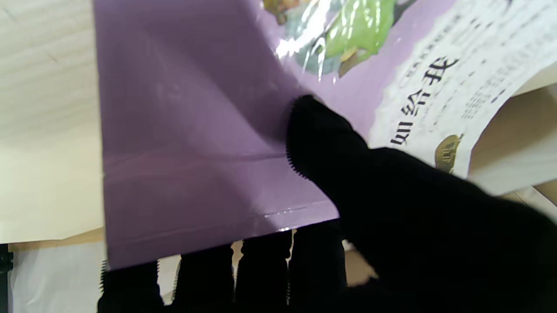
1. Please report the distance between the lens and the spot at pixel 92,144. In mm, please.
Around 168 millimetres.
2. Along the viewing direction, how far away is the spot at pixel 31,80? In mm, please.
Around 104 millimetres.
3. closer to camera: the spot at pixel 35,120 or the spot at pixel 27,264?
The spot at pixel 35,120.
